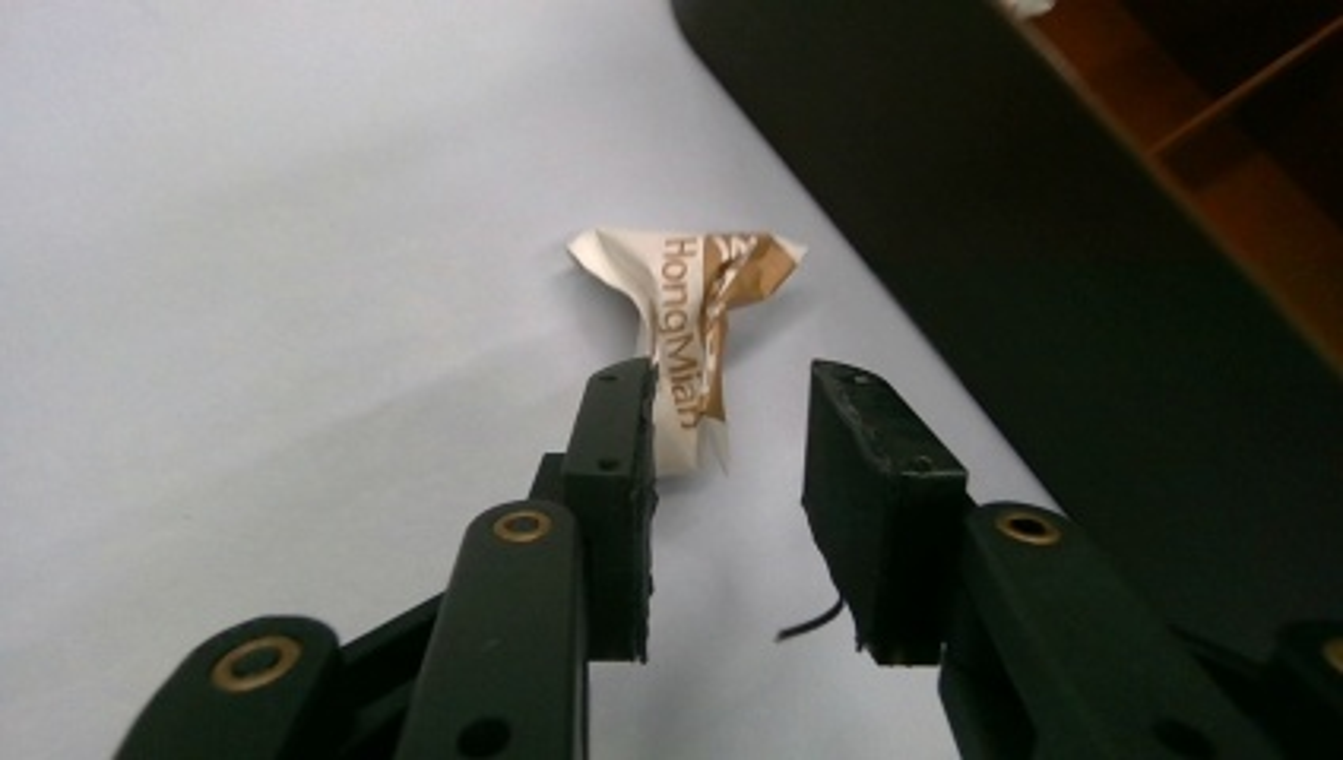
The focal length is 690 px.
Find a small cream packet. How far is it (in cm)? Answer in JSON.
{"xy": [688, 277], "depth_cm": 12.4}
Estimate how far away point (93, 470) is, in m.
0.117
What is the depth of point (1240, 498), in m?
0.108
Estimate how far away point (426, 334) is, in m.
0.134
